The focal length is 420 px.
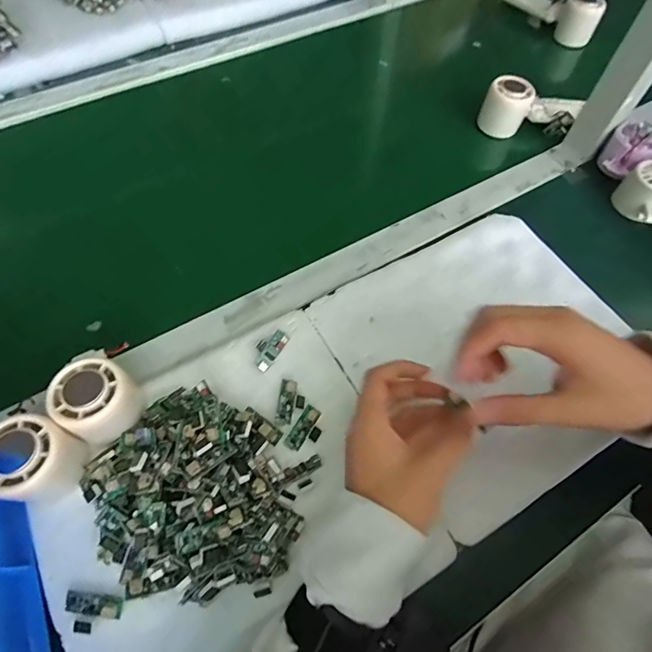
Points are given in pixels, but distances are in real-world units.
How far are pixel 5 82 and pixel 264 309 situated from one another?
51.2 centimetres

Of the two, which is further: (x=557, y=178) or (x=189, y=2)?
(x=189, y=2)

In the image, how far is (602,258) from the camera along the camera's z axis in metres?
0.556

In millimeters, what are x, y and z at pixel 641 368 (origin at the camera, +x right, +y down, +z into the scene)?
(196, 26, 264)

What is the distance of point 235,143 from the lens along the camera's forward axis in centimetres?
80.4

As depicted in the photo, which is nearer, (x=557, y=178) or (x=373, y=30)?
(x=557, y=178)

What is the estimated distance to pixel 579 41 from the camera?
2.215 feet

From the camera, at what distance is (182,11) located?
648mm

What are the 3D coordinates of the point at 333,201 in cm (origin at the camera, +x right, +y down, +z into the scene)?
(1.4, -24.3, 82.6)

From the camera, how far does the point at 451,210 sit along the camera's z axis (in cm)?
50.2

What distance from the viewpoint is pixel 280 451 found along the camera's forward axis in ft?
1.141

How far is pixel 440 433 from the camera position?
1.012 ft

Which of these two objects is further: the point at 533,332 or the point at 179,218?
the point at 179,218

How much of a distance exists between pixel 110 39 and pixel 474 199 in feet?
1.868

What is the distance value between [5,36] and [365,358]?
0.643 m

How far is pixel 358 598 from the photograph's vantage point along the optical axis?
0.248 metres

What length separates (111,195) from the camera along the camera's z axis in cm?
78.1

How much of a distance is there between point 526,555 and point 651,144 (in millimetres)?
483

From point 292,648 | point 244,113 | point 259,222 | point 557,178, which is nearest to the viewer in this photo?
point 292,648

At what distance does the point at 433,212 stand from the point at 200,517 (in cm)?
39.4

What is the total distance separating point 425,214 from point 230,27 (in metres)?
0.466

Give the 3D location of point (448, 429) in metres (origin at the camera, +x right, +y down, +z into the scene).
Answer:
(0.090, 0.076, 0.309)

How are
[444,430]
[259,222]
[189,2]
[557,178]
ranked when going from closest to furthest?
[444,430] < [557,178] < [189,2] < [259,222]
